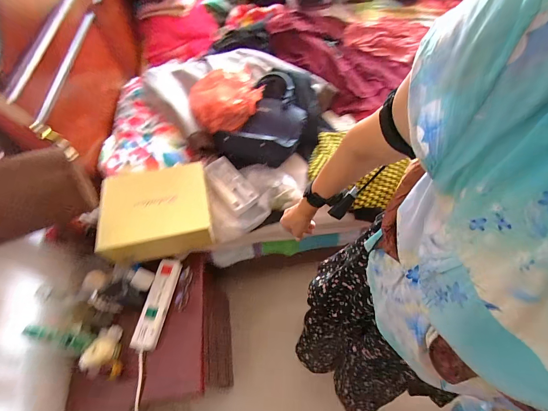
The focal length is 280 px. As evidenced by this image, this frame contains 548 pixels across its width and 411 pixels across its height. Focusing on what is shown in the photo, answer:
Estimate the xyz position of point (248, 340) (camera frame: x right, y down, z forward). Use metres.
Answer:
(-0.167, 0.889, 1.872)

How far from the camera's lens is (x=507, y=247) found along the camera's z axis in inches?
8.05

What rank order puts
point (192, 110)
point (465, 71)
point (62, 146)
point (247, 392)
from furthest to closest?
point (247, 392), point (192, 110), point (62, 146), point (465, 71)

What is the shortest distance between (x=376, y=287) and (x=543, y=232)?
337mm

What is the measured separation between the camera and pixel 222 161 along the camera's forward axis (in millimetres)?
1038

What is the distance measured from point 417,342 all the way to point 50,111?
1367mm

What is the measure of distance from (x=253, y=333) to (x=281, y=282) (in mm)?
381

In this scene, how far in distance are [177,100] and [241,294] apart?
1.275 m

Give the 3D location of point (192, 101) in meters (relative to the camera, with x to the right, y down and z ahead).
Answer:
(-0.299, -0.384, 1.051)

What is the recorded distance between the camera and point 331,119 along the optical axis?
1.186m

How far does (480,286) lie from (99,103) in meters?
1.416

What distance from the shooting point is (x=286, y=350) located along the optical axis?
6.240ft

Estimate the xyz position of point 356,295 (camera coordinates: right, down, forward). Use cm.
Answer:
(17.4, 18.9, 60.0)

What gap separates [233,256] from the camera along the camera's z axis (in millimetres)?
1018

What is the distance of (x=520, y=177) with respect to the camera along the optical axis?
17.9cm

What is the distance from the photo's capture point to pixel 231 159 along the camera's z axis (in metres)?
1.052

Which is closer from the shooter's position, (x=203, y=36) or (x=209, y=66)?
(x=209, y=66)

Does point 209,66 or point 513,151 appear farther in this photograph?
point 209,66

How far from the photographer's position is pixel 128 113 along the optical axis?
1064 millimetres

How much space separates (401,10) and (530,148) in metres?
1.906

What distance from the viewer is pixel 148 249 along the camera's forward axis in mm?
823

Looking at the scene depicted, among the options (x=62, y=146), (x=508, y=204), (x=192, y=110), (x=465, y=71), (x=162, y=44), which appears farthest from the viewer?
(x=162, y=44)

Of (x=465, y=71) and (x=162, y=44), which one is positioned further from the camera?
(x=162, y=44)
